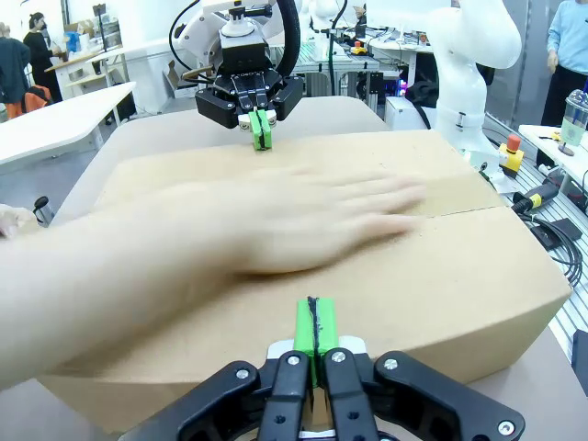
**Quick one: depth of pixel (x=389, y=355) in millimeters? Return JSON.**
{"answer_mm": 99}

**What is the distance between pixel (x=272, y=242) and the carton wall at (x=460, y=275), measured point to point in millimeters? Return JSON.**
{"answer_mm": 118}

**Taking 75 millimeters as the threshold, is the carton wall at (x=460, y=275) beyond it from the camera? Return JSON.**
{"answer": true}

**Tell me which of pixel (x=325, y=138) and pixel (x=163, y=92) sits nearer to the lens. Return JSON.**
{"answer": "pixel (x=325, y=138)"}

